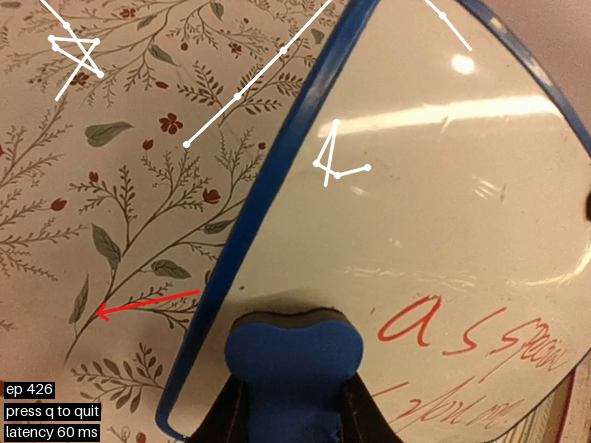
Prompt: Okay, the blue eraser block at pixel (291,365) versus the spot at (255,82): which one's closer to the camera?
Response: The blue eraser block at pixel (291,365).

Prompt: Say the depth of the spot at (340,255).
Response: 3.5 inches.

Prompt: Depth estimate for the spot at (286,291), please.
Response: 3.6 inches.

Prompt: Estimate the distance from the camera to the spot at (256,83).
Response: 9.7 inches.

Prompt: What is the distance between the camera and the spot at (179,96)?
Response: 8.3 inches.

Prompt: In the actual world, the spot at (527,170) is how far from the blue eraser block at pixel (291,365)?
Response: 3.7 inches.

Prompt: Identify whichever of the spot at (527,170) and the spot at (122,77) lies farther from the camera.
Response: The spot at (122,77).

